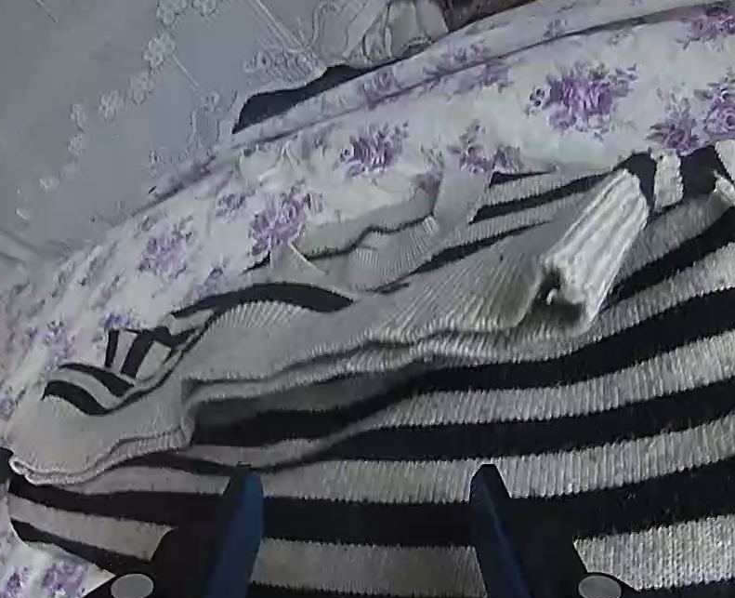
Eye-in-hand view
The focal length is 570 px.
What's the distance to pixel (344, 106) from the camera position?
46.6 cm
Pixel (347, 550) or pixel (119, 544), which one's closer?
pixel (347, 550)
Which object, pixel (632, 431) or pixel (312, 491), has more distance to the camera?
pixel (312, 491)
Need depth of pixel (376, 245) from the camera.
32.6 cm
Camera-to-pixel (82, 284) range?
63.9 cm
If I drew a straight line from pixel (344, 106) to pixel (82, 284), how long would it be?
39.7 cm
